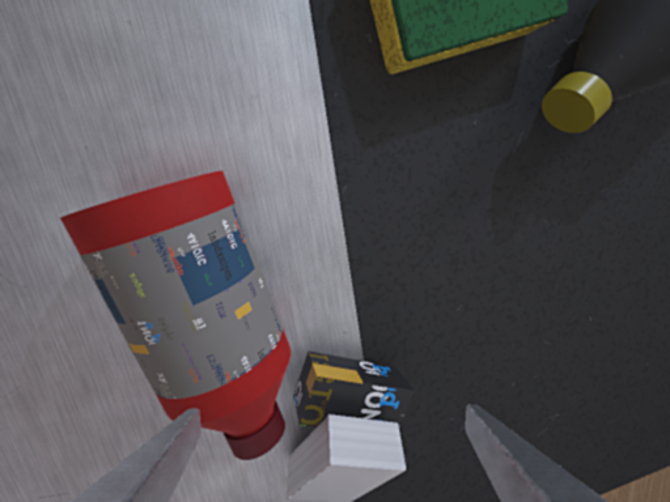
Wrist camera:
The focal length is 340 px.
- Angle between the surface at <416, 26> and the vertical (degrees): 90 degrees
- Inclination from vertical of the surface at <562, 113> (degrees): 0 degrees
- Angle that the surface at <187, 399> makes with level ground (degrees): 22 degrees
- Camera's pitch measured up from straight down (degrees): 19 degrees
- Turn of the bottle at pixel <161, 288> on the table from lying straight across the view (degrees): 73 degrees
